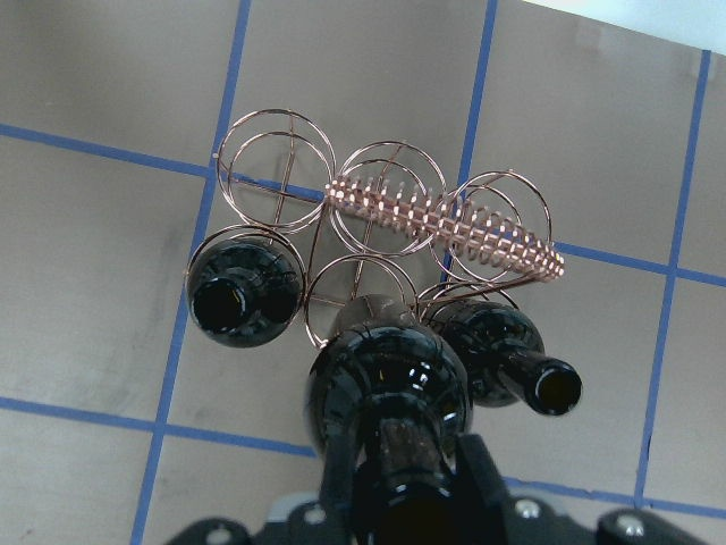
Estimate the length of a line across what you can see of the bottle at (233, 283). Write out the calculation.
Actual size ≈ 6.9 cm
Edges: (203, 253), (282, 331)
Size in pixels = √((282 − 203)² + (331 − 253)²) = 111 px
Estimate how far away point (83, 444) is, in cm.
46.6
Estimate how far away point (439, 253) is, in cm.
50.8
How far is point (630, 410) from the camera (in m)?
0.53
